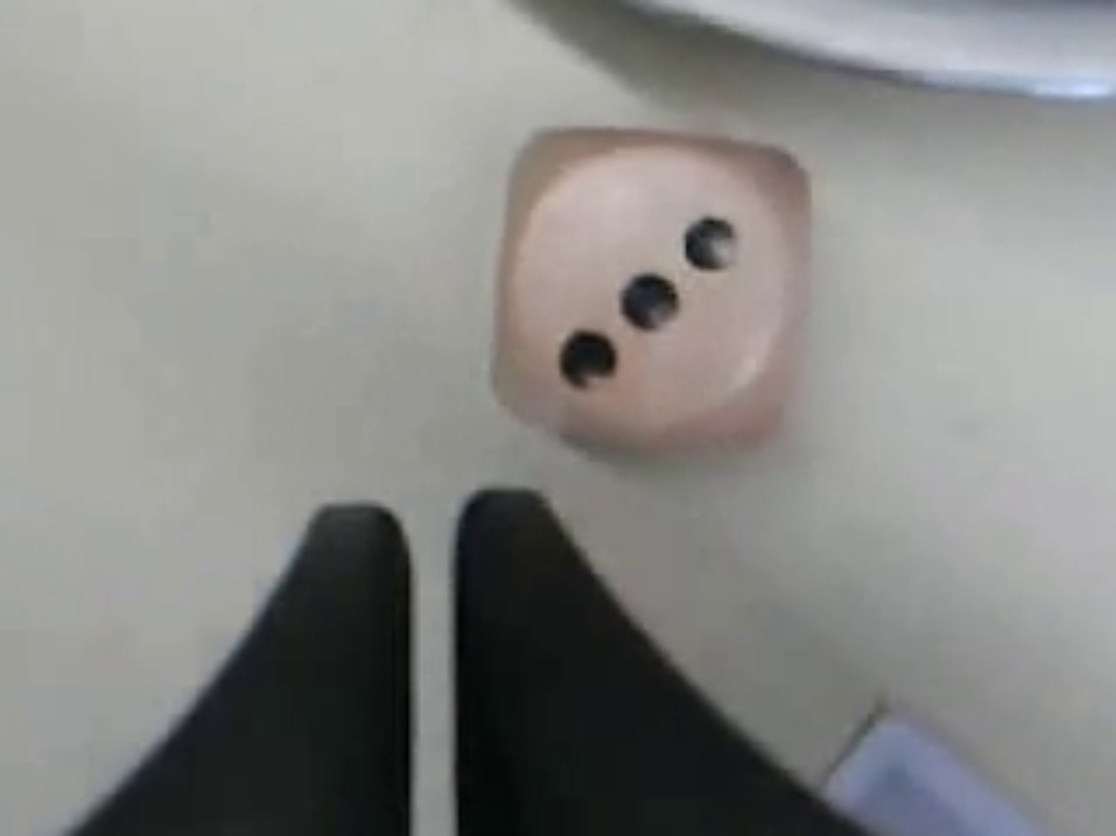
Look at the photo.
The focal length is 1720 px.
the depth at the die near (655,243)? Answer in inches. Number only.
6.6
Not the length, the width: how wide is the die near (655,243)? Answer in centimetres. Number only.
2.9
